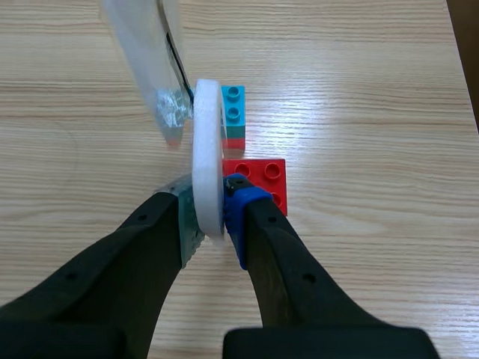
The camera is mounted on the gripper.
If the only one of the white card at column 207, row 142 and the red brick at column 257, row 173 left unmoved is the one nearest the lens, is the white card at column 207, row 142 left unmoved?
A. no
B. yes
B. yes
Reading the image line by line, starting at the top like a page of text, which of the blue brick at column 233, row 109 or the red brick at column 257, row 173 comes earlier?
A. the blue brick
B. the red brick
A. the blue brick
